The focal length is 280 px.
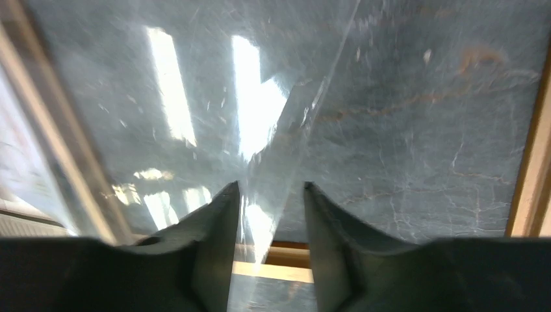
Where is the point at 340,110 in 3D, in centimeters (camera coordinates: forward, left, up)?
(16.2, -3.9, 2.7)

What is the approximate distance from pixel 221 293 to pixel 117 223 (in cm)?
22.2

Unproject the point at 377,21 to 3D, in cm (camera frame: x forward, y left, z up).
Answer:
(13.7, -5.1, 6.7)

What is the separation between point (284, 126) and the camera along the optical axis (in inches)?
6.99

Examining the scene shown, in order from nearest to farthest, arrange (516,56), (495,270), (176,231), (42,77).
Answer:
(495,270) → (176,231) → (516,56) → (42,77)

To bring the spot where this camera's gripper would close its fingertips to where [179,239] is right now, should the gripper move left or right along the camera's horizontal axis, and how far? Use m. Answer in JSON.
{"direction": "left", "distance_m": 0.023}

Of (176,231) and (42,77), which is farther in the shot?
(42,77)

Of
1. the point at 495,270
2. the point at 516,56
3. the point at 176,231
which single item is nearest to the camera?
the point at 495,270

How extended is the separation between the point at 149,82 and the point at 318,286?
169 mm

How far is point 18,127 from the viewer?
0.255 metres

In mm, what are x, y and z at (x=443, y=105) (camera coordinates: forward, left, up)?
(145, -88, 27)

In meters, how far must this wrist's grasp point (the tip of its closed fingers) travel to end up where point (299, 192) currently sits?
0.052

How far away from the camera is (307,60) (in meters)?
0.155

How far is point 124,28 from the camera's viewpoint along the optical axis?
0.179 meters

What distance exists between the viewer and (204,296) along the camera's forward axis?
0.071 m

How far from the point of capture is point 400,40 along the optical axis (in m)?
0.138

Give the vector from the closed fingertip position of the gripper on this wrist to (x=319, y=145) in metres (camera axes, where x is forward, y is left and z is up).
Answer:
(0.027, -0.030, 0.024)

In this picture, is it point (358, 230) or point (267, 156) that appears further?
point (267, 156)

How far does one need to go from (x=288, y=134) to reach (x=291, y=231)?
0.262 feet

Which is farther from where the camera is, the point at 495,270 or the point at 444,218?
the point at 444,218

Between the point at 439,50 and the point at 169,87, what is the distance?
0.160 metres

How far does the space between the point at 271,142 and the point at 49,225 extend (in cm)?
29.6

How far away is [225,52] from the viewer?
16.7 centimetres

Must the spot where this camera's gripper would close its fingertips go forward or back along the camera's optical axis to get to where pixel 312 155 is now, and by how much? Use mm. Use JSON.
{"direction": "forward", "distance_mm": 31}

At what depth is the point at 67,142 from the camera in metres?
0.245

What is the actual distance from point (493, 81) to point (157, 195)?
243 millimetres

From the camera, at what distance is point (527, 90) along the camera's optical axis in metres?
0.132
